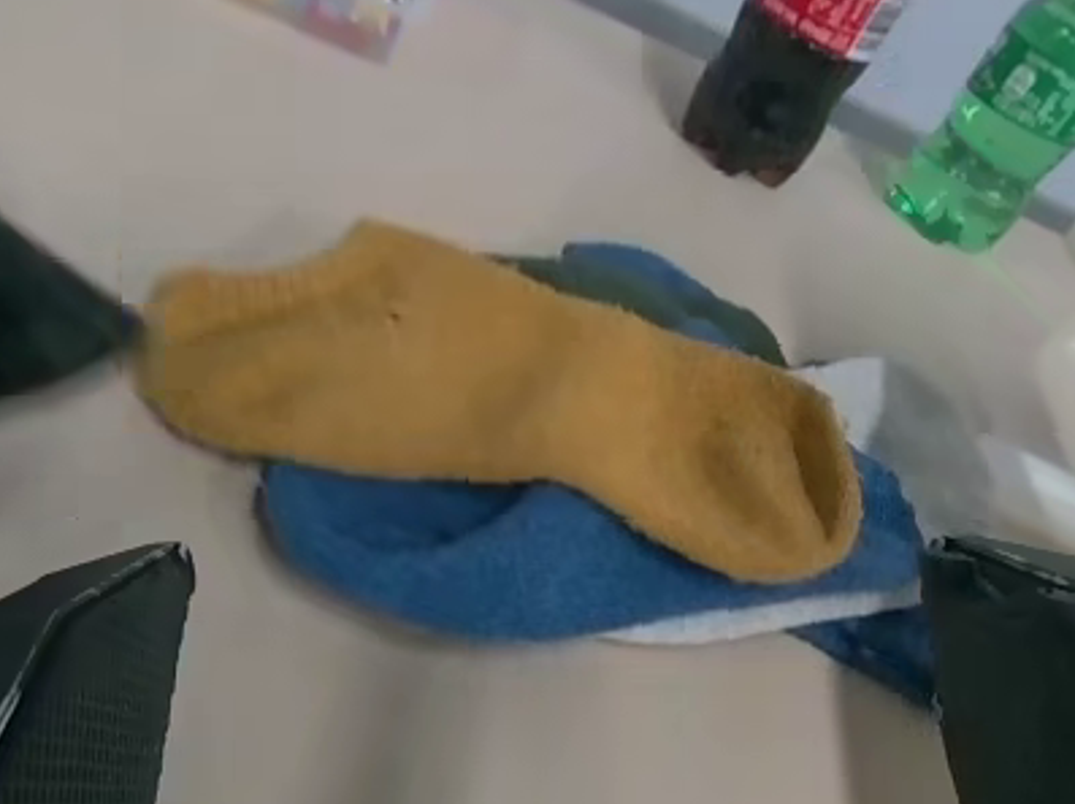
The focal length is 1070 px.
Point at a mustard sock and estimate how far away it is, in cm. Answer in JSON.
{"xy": [393, 355], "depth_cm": 24.7}
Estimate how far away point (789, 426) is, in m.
0.26
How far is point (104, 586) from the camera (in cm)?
8.6
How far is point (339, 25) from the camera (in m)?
0.39
